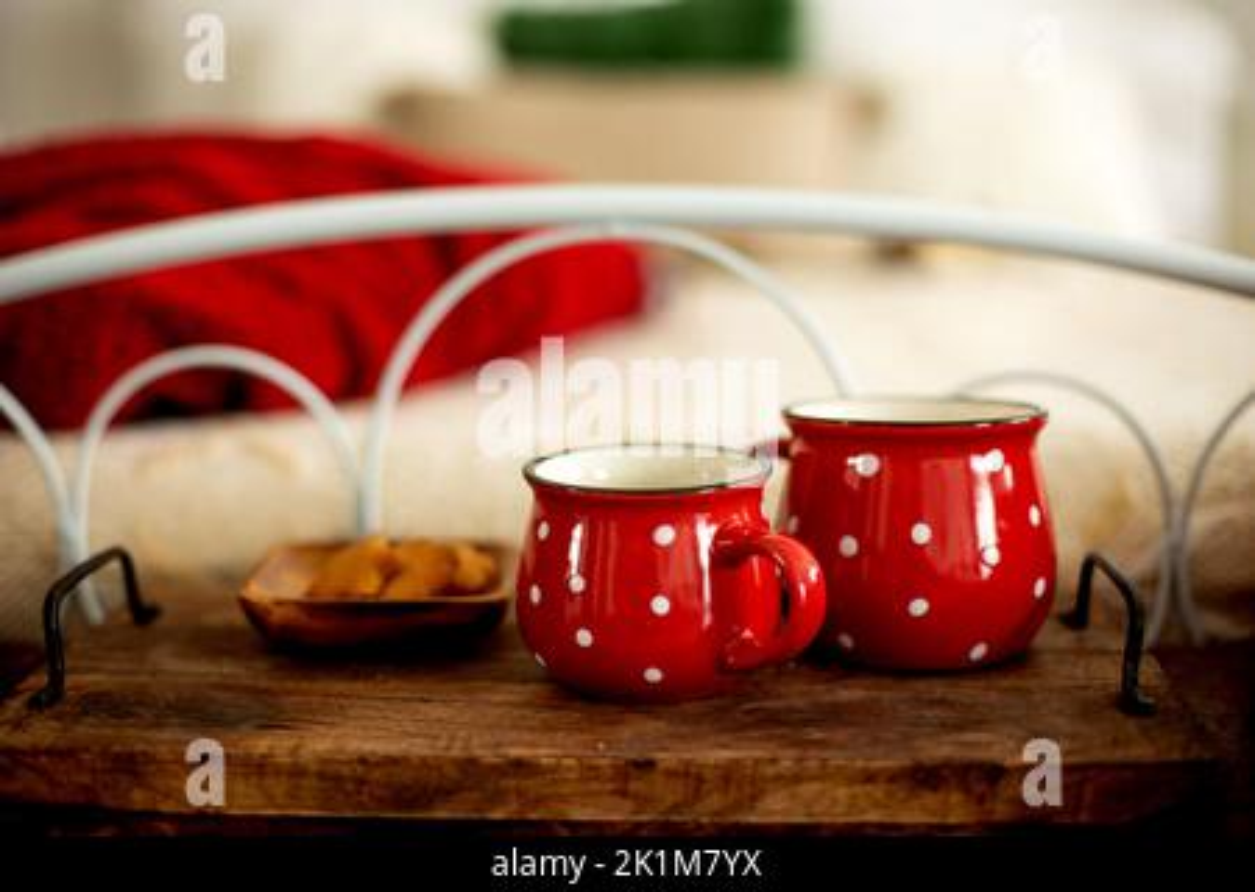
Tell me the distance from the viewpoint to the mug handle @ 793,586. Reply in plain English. Relative to the camera, the mug handle @ 793,586 sits at a depth of 28.6 inches.
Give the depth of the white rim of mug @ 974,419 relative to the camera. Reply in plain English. The depth of the white rim of mug @ 974,419 is 31.8 inches.
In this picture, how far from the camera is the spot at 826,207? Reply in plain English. Seen from the camera, the spot at 826,207 lies at a depth of 34.9 inches.
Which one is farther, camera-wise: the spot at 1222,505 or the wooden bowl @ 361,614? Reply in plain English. Comparing how far the spot at 1222,505 and the wooden bowl @ 361,614 are from the camera, the farther is the spot at 1222,505.
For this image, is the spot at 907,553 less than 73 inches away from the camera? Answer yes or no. Yes
